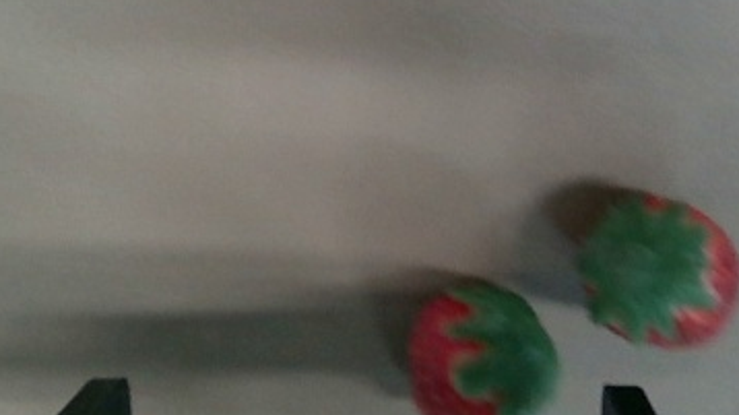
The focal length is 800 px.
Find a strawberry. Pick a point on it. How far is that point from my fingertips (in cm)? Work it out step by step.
Where the fingertips would meet: at (373, 399), depth ≈ 16.4 cm
Strawberry: at (484, 358), depth ≈ 15.7 cm
Ahead = object depth - fingertip depth = 15.7 - 16.4 = -0.7 cm
Right of the fingertips ≈ 2.2 cm
Down from the fingertips ≈ -1.1 cm
Total distance = √(ahead² + right² + down²) = √((-0.7)² + 2.2² + (-1.1)²) = 2.6 cm
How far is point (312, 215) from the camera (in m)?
0.165
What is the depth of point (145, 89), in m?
0.151
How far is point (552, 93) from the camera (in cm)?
16.5
